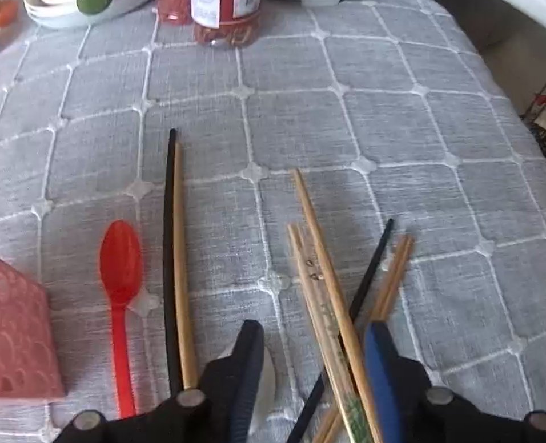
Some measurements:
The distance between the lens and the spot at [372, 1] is 31.3 centimetres.
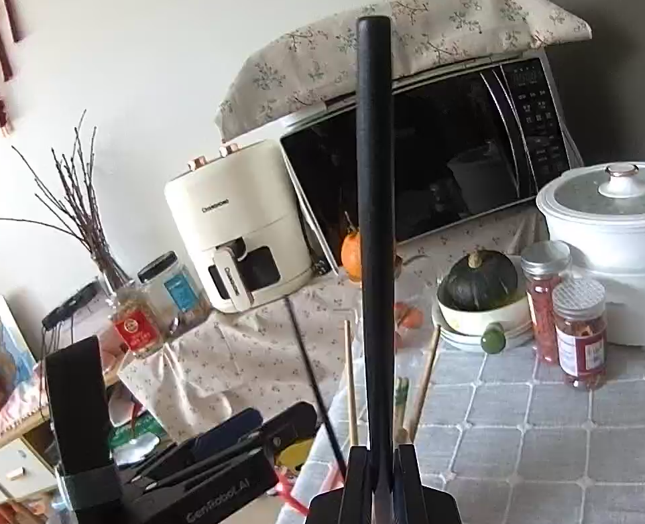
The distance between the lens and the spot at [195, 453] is 24.1 centimetres.
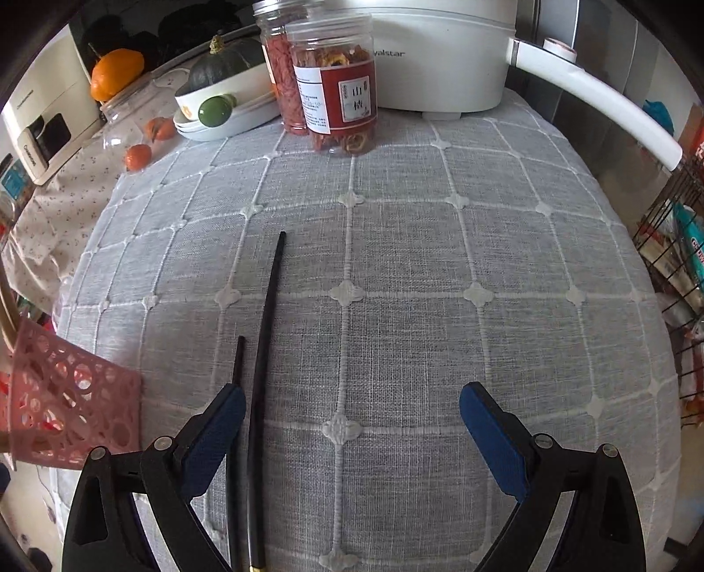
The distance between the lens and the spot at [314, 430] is 11.7 centimetres.
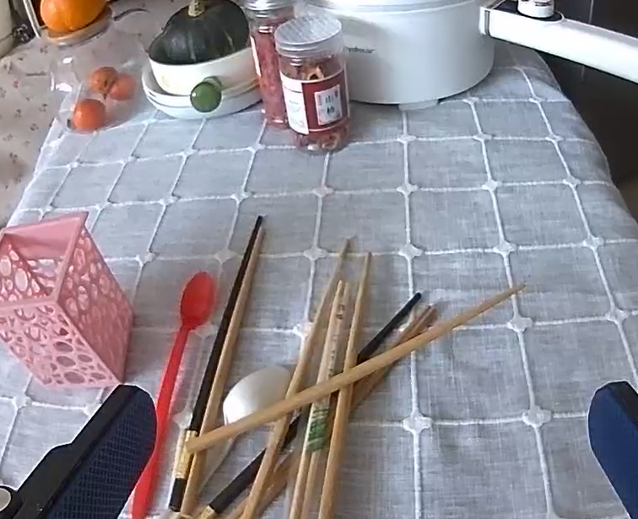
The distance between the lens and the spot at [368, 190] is 43.7 centimetres.
